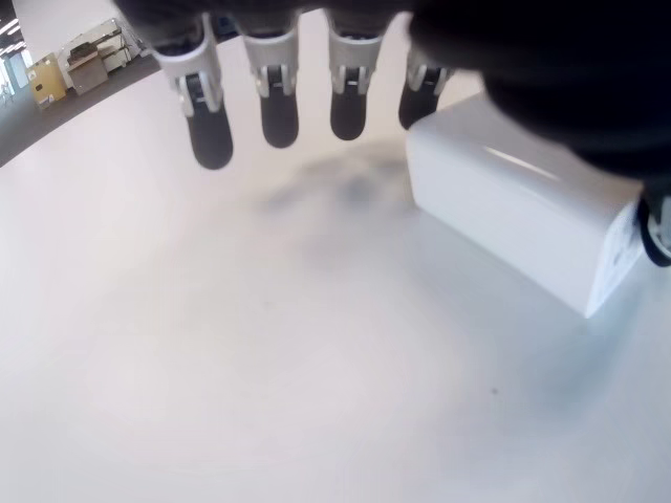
So how far away from us is the point at (413, 488) in this picture in cm? Answer in a sentence. Its depth is about 7 cm.
how much further back is the point at (164, 95) compared to the point at (381, 136)
Answer in cm. Tell me briefly. About 15 cm further away.
Please tell me the depth of the point at (478, 248) as seen from the camera. Answer in cm. Answer in a sentence. It's 11 cm away.
need distance the point at (164, 95) to the point at (381, 136)
Answer in cm. Tell me briefly. Roughly 23 cm.
What distance is there between the point at (657, 390) and the point at (392, 71) in cm? Answer in a sentence. They're about 22 cm apart.
Along the viewing direction, how far away is the point at (428, 217) in cm? Tell me briefly. Somewhere near 13 cm.
